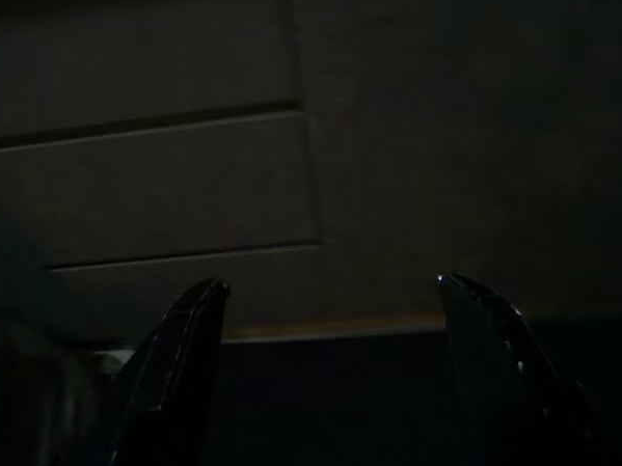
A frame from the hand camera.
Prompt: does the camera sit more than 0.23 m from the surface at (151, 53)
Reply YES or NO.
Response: YES.

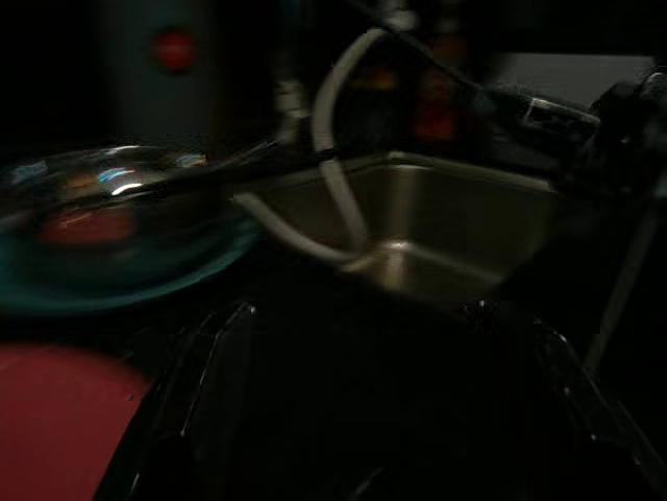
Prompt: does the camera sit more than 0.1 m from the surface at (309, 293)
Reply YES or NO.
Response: YES.

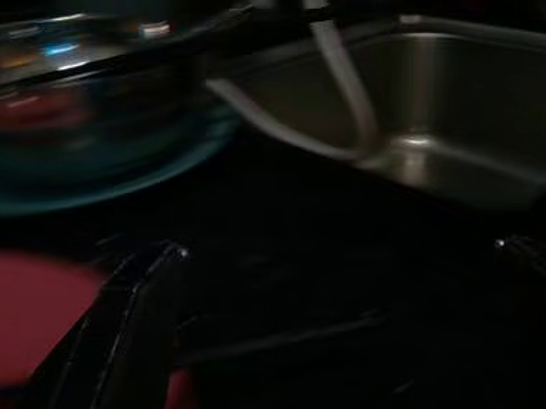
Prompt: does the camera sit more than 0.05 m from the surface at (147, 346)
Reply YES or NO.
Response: YES.

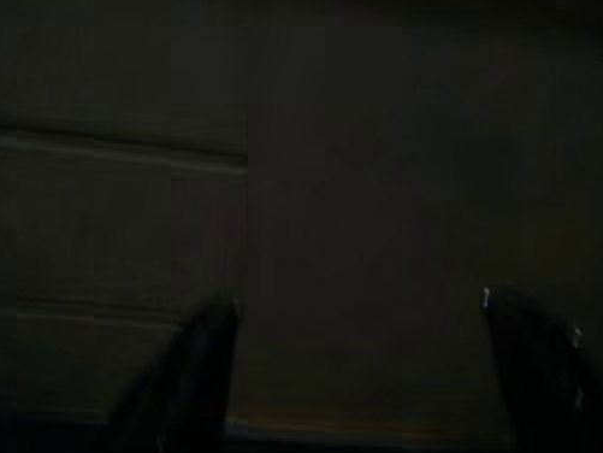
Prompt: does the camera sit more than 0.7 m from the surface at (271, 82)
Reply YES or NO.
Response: NO.

